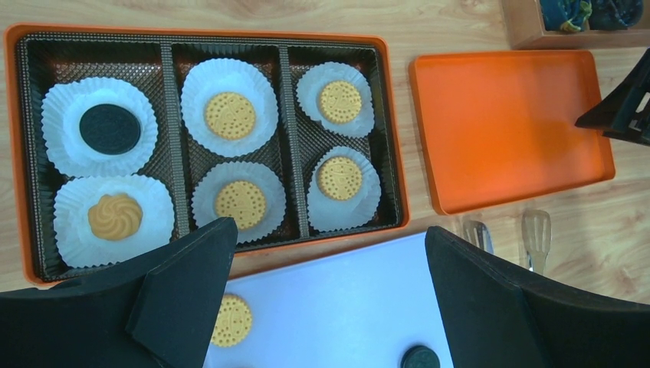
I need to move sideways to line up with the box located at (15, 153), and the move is 233 mm to the left.
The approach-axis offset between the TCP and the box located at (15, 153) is 88 mm.
